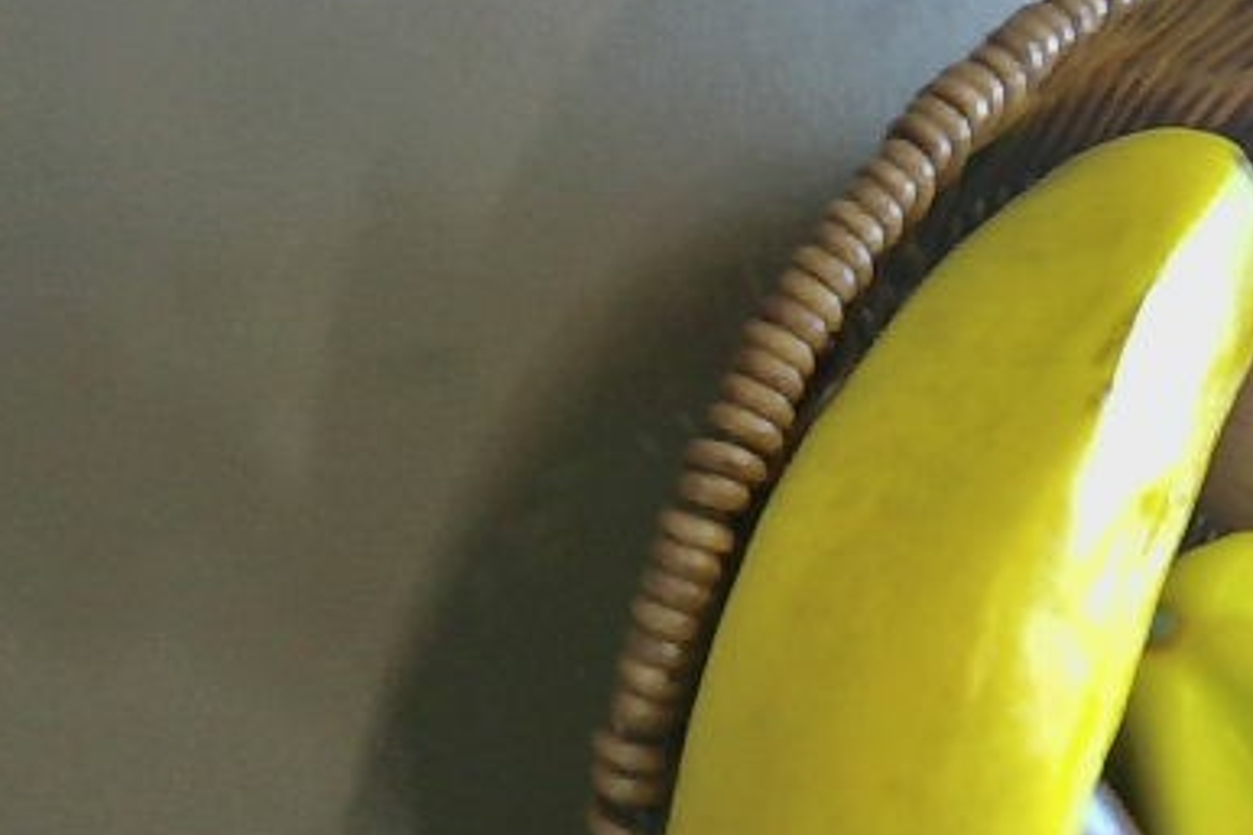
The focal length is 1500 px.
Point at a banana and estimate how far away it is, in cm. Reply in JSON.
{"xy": [942, 596], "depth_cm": 14.3}
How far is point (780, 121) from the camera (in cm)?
21.7
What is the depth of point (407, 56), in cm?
18.0
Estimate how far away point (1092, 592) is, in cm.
14.9
